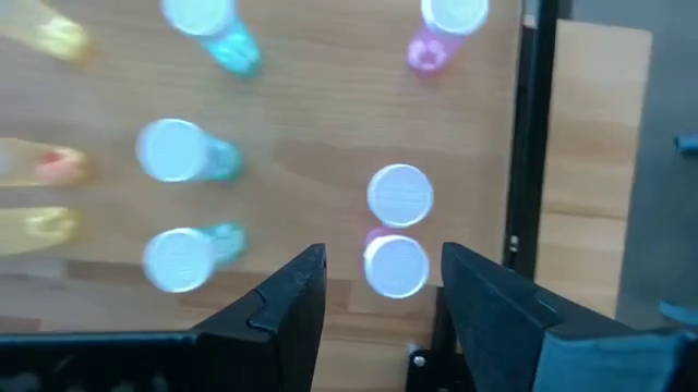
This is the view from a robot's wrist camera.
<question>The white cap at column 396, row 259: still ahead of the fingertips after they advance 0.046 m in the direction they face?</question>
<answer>no</answer>
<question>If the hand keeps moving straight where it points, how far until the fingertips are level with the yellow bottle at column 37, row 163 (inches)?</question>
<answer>Approx. 3.1 in.</answer>
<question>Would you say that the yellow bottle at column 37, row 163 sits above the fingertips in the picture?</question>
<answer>Yes.</answer>
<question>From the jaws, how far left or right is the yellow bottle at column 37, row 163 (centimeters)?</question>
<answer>It's 17.5 cm left.</answer>
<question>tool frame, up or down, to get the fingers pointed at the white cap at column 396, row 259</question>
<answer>It's down.</answer>
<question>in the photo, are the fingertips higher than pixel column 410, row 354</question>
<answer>Yes.</answer>
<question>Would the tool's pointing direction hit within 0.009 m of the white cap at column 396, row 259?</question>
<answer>no</answer>
